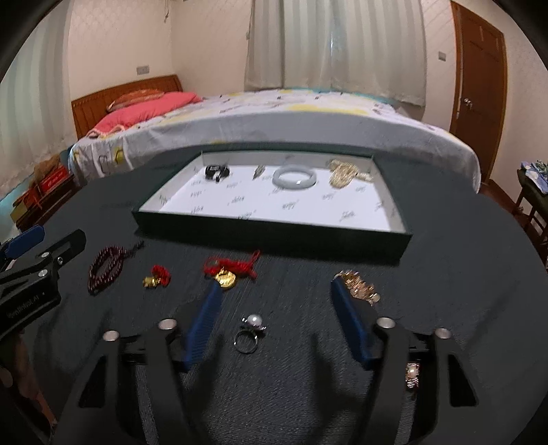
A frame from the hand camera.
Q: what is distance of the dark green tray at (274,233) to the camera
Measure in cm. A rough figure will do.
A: 20 cm.
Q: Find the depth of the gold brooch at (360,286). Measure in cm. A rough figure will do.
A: 17 cm.
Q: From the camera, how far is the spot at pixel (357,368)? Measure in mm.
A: 117 mm.
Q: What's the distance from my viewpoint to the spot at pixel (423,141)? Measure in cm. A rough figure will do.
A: 44 cm.
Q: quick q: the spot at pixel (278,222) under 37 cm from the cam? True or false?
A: True.
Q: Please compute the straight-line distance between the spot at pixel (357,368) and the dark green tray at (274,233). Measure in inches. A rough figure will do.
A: 5 in.
